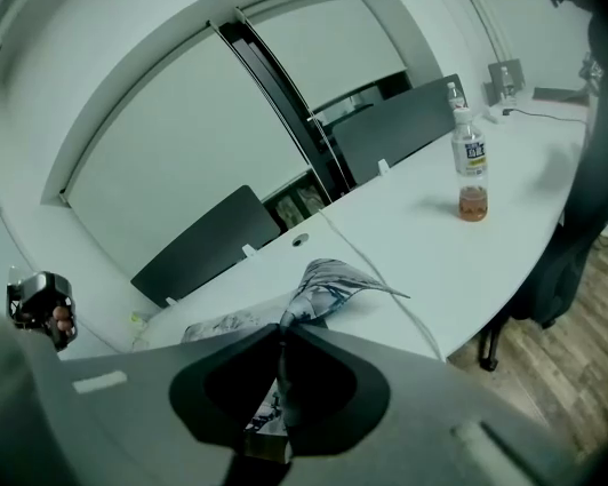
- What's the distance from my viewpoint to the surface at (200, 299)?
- 64.3 cm.
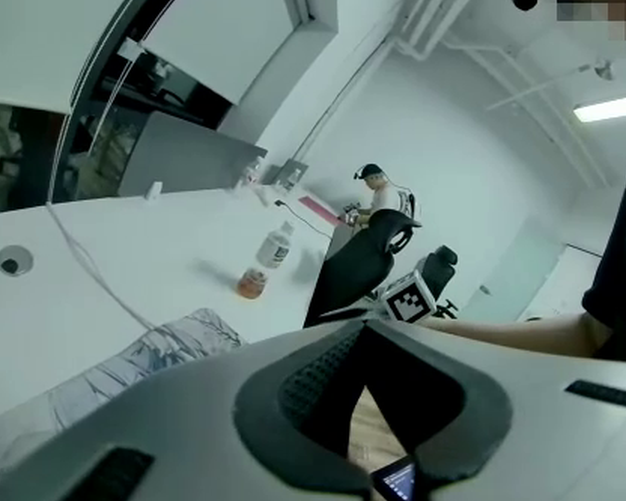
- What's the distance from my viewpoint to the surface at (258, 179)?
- 161.2 cm.
